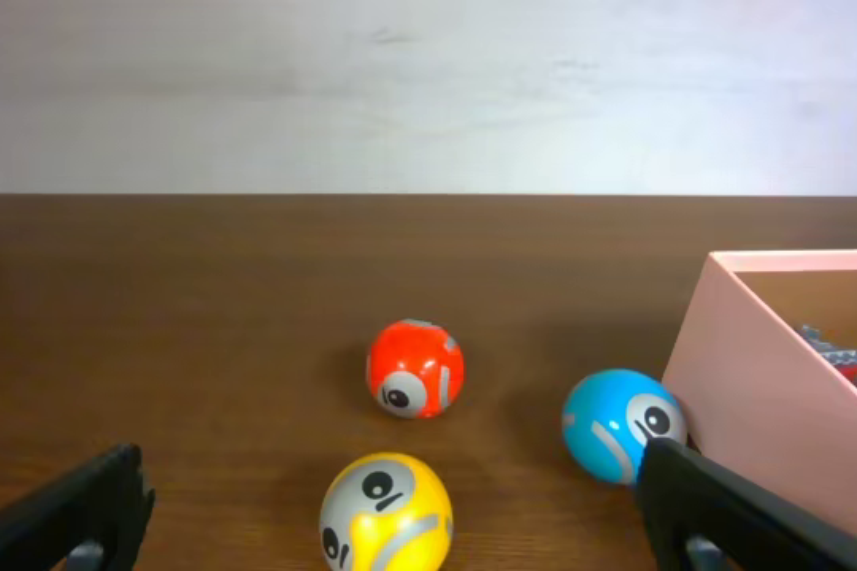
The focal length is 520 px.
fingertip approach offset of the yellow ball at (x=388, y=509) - 7cm
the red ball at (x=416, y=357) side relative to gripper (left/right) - right
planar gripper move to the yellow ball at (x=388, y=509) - left 0cm, down 10cm
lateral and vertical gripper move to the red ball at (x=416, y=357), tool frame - right 1cm, down 9cm
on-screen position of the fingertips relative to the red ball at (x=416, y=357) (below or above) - below
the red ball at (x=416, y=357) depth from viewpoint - 29cm
